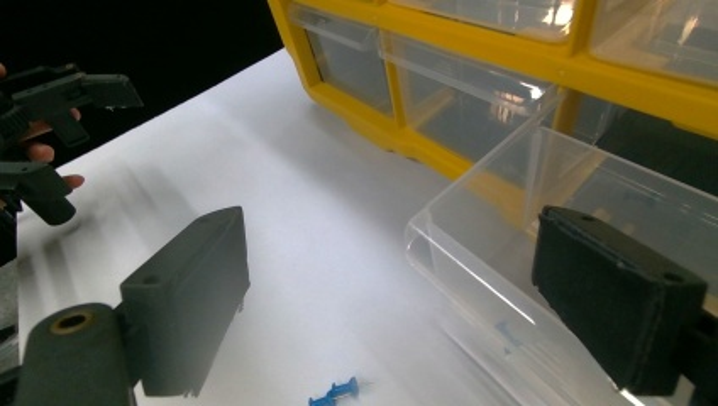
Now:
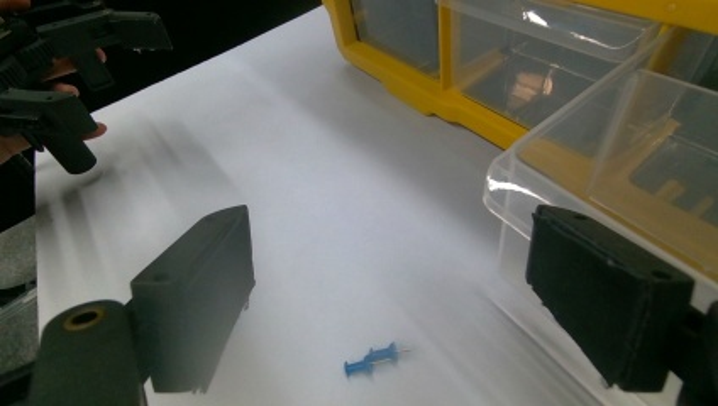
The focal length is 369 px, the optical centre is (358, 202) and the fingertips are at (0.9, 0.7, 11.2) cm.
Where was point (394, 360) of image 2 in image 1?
[355, 394]
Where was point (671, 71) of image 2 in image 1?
[577, 122]
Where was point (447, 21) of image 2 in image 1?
[394, 71]
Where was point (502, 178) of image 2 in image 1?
[419, 237]
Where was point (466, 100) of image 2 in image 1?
[419, 138]
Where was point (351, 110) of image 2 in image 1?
[318, 149]
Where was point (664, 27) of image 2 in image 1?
[560, 88]
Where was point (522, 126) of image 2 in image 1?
[468, 163]
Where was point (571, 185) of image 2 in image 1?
[509, 217]
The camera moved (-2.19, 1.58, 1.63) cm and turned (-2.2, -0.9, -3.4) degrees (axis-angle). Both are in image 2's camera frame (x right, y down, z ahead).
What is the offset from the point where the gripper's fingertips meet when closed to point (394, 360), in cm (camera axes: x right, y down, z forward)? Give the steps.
Same point in image 1: (355, 394)
Lens distortion: small
Without the rotation = (355, 394) rotated by (2.2, 0.9, 3.4) degrees = (350, 376)
Parallax in x = 350 - 394 = -44 px
Pixels from centre = 350 - 358 = -8 px
Depth = (focal length * move right - pixels from centre * move ahead) / parallax = (369 * (-2.19) - (-8) * 1.63) / (-44) = (-808.11 - (-13.04)) / (-44) = -795.07 / (-44) = 18.1 cm
Right of the camera = (x - centre x) * depth / focal length = (394 - 358) * 18.1 / 369 = 1.8 cm
Down from the camera = (y - centre y) * depth / focal length = (360 - 202) * 18.1 / 369 = 7.8 cm
Offset = (right, down, depth) - fingertips = (1.8, 7.8, 18.1) - (0.9, 0.7, 11.2) = (0.9, 7.1, 6.9) cm
Between the fingers? no
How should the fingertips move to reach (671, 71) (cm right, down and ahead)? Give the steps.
Same point in image 1: (577, 122)
Lens distortion: small
Without the rotation = (577, 122) rotated by (2.2, 0.9, 3.4) degrees = (592, 120)
Parallax in x = 592 - 671 = -79 px
Pixels from centre = 592 - 358 = 234 px
Depth = (focal length * move right - pixels from centre * move ahead) / parallax = (369 * (-2.19) - 234 * 1.63) / (-79) = (-808.11 - 381.42) / (-79) = -1189.53 / (-79) = 15.1 cm
Right of the camera = (x - centre x) * depth / focal length = (671 - 358) * 15.1 / 369 = 12.8 cm
Down from the camera = (y - centre y) * depth / focal length = (71 - 202) * 15.1 / 369 = -5.4 cm
Offset = (right, down, depth) - fingertips = (12.8, -5.4, 15.1) - (0.9, 0.7, 11.2) = (11.9, -6.1, 3.9) cm
Between the fingers? no
